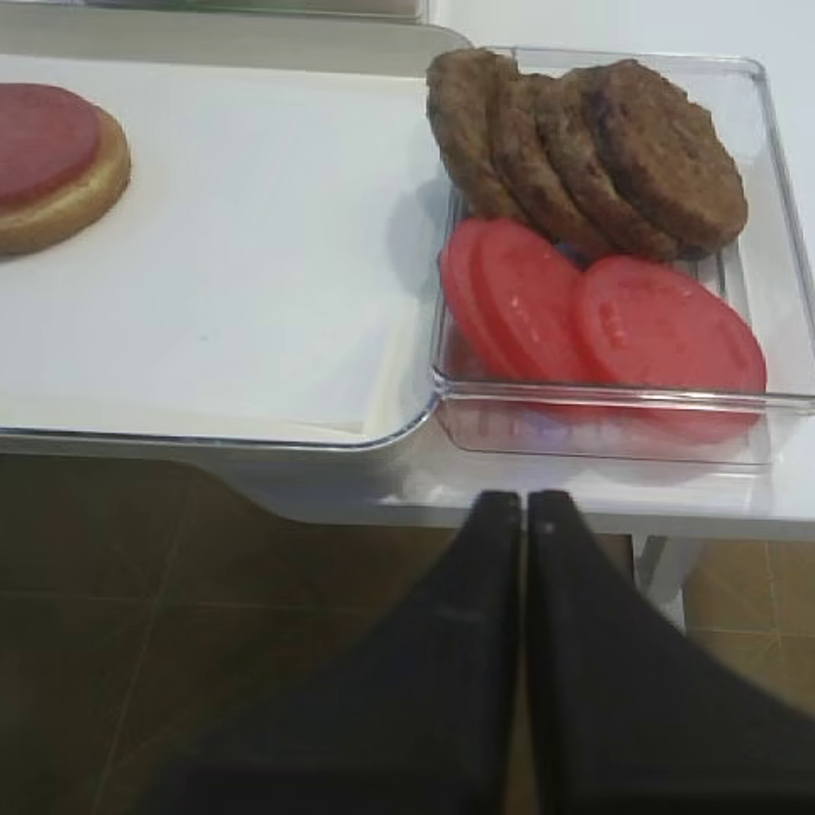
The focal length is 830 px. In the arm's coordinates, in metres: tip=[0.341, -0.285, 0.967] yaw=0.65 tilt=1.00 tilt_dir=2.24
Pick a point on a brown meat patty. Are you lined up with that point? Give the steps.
Brown meat patty: pixel (668, 162)
Going straight down, the gripper lands at: (534, 763)
Error right in the image ≈ 0.056 m
Error up in the image ≈ 0.217 m
Image right, in the arm's axes = (cos(yaw), sin(yaw)) = (cos(0.65), sin(0.65)) = (0.796, 0.605)
Image up, in the arm's axes = (-sin(yaw), cos(yaw)) = (-0.605, 0.796)
Move = error right * image right + error up * image up = 0.056 * (0.796, 0.605) + 0.217 * (-0.605, 0.796) = (-0.087, 0.207) m
Target = tip + move = (0.341, -0.285) + (-0.087, 0.207) = (0.254, -0.078) m
Distance to move = sqrt((-0.087)^2 + 0.207^2) = 0.225 m
Lined up (within 0.02 m)? 0.225 >= 0.02, so no
